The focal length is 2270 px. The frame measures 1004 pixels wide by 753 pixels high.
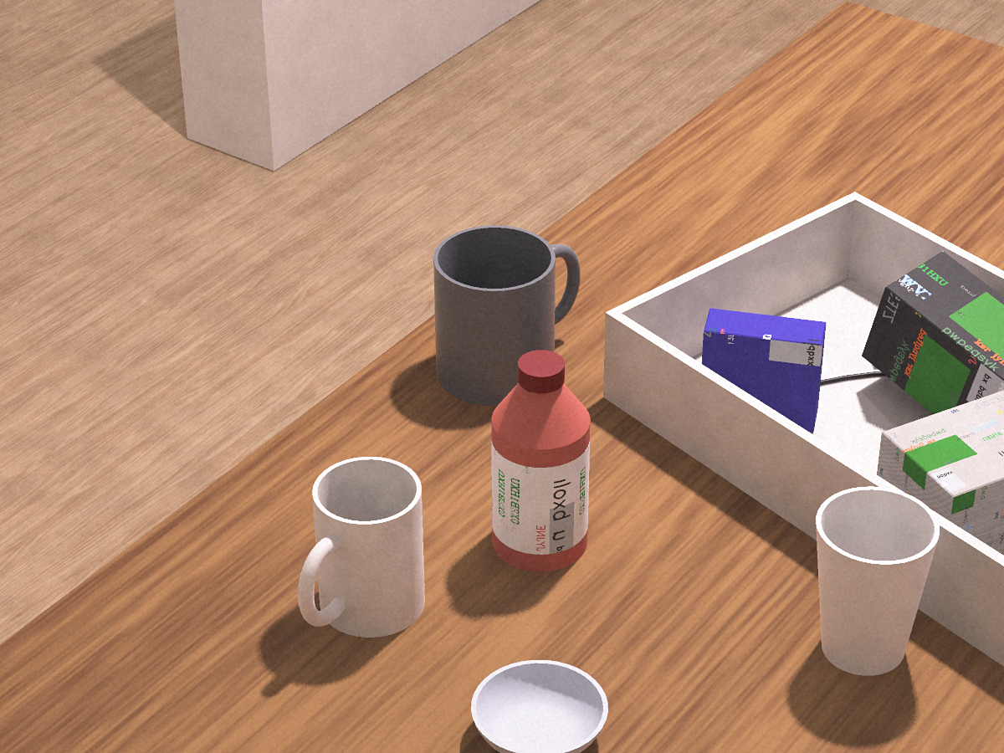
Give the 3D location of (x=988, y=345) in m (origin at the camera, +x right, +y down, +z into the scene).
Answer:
(0.338, -0.021, 1.578)

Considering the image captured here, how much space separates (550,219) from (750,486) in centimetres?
165.3

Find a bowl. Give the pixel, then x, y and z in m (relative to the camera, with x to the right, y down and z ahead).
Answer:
(539, 708), at (0.023, 0.204, 1.399)

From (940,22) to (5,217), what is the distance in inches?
60.38

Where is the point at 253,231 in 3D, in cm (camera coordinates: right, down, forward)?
(-34.6, -20.3, 317.1)

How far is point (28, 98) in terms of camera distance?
11.443 ft

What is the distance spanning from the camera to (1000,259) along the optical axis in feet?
5.974

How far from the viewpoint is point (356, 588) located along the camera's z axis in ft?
4.707

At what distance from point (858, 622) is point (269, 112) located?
199.8 centimetres

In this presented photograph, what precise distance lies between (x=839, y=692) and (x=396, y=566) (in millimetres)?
288

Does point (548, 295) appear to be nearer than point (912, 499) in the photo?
No

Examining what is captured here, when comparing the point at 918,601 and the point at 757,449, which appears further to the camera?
the point at 757,449

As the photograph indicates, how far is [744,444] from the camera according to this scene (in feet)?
5.111

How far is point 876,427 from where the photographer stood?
1634 millimetres

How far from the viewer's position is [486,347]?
1632 mm

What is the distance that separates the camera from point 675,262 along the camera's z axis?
182.0 centimetres

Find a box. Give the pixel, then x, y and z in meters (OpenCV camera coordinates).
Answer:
[769, 359], at (0.188, -0.012, 1.594)

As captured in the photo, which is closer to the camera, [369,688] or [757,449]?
[369,688]

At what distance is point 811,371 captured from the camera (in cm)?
159.2
